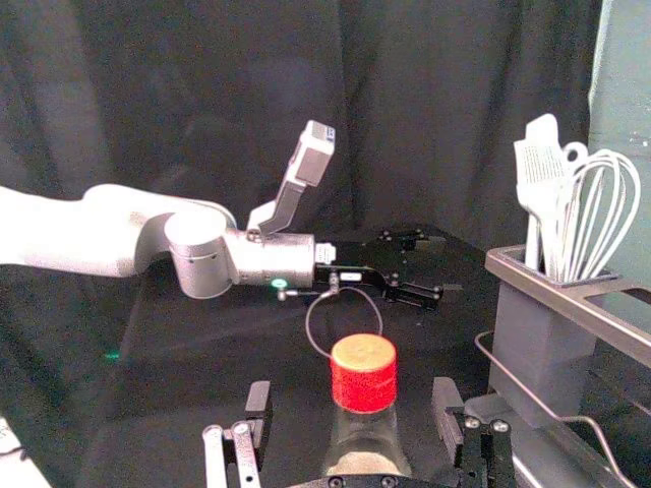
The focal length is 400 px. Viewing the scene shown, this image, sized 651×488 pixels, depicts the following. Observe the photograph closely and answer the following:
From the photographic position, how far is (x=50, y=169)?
736mm

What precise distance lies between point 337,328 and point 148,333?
0.25 meters

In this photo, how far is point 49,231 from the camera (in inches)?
15.26

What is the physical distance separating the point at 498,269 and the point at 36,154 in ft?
2.63

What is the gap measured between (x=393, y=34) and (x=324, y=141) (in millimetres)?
549

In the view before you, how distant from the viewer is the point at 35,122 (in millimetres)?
701

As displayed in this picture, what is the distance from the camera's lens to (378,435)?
177 mm

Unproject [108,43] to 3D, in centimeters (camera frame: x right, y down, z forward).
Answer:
(-36.9, -34.4, 67.6)

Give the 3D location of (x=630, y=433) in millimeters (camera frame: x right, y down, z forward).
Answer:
(264, 163, 343)

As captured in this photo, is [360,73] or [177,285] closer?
[177,285]

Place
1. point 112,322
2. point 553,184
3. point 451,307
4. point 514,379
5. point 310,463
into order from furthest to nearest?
point 112,322, point 451,307, point 310,463, point 514,379, point 553,184

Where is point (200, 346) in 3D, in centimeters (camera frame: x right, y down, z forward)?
(-15.2, 12.4, 48.9)

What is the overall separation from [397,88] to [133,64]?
1.600 feet

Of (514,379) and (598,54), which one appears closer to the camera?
(514,379)

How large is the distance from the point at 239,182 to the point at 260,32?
10.84 inches

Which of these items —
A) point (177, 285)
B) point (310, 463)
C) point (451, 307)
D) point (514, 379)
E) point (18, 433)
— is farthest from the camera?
point (18, 433)

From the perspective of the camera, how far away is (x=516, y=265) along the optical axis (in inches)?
11.27

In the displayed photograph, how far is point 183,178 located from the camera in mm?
781

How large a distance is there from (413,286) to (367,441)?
0.782ft

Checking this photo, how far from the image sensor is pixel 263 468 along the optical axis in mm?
330

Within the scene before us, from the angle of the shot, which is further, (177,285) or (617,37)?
(617,37)

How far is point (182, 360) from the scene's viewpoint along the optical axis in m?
0.46

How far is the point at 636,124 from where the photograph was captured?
28.51 inches
